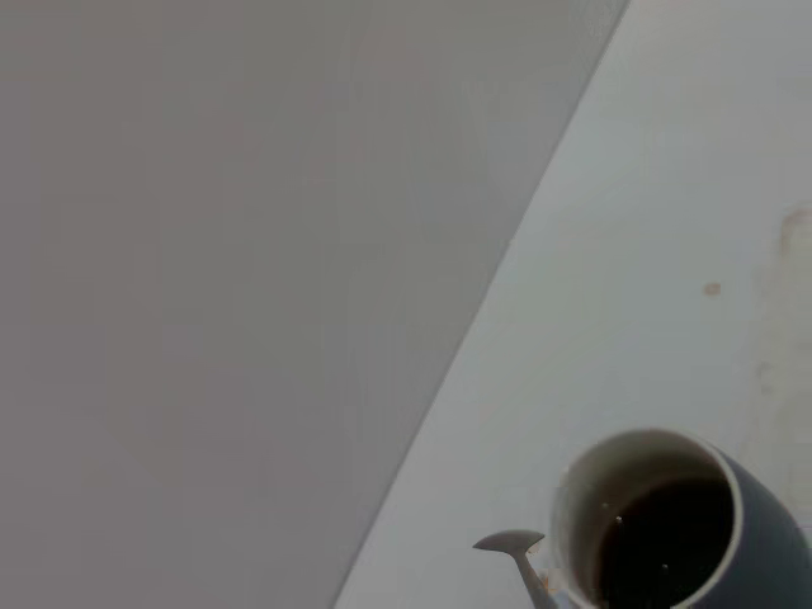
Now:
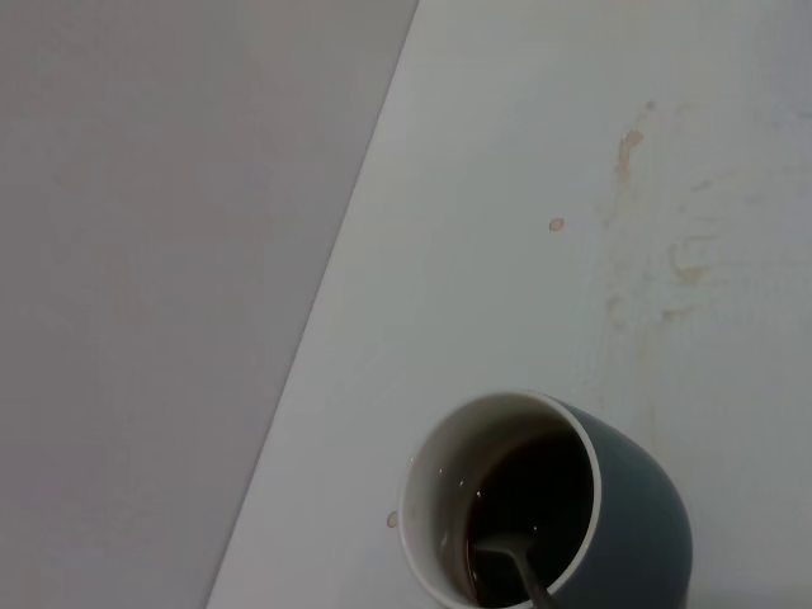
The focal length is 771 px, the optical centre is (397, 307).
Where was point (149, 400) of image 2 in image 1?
[317, 403]
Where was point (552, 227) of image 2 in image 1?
[707, 293]
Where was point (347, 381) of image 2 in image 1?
[490, 413]
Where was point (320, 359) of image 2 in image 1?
[465, 390]
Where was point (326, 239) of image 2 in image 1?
[482, 281]
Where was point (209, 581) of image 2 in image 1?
[345, 577]
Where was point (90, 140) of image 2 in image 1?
[304, 173]
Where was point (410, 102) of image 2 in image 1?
[574, 164]
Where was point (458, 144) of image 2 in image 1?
[619, 207]
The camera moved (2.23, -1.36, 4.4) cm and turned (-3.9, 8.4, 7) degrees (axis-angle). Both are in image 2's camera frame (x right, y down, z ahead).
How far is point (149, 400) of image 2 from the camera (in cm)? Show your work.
Same point in image 1: (317, 403)
Lens distortion: small
Without the rotation = (317, 403) rotated by (3.9, -8.4, -7) degrees = (211, 368)
Shift in x = 211 - 149 = 62 px
Pixels from centre = 211 - 397 = -186 px
Depth = (focal length × move right - pixels from centre × move ahead) / shift = (771 × 2.23 - (-186) × 4.4) / 62 = (1719.33 - (-818.4)) / 62 = 2537.73 / 62 = 40.9 cm
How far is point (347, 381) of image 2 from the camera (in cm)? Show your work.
Same point in image 1: (490, 413)
Lens distortion: small
Without the rotation = (490, 413) rotated by (3.9, -8.4, -7) degrees = (385, 354)
Shift in x = 385 - 347 = 38 px
Pixels from centre = 385 - 397 = -12 px
Depth = (focal length × move right - pixels from centre × move ahead) / shift = (771 × 2.23 - (-12) × 4.4) / 38 = (1719.33 - (-52.8)) / 38 = 1772.13 / 38 = 46.6 cm
